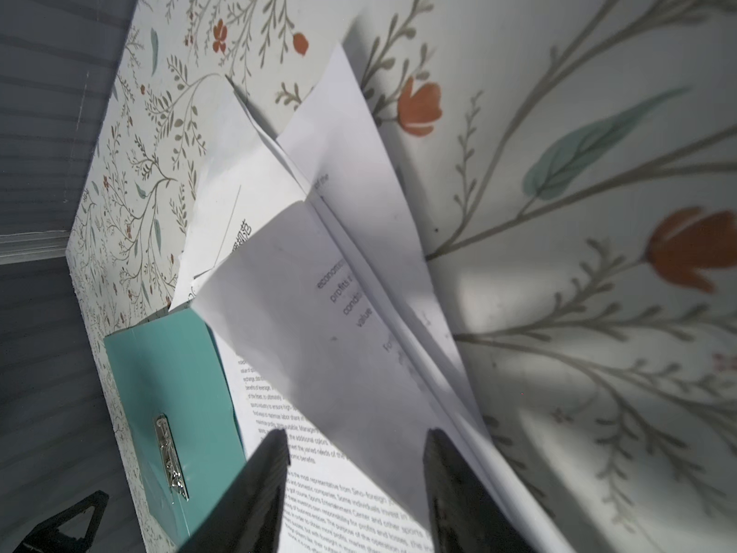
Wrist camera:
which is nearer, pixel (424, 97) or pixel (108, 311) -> Pixel (424, 97).
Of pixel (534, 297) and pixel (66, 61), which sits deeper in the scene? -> Pixel (66, 61).
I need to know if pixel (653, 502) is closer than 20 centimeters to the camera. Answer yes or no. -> Yes.
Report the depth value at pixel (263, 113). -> ~14.5 centimeters.
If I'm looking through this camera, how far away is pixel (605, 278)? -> ~7.6 centimeters.
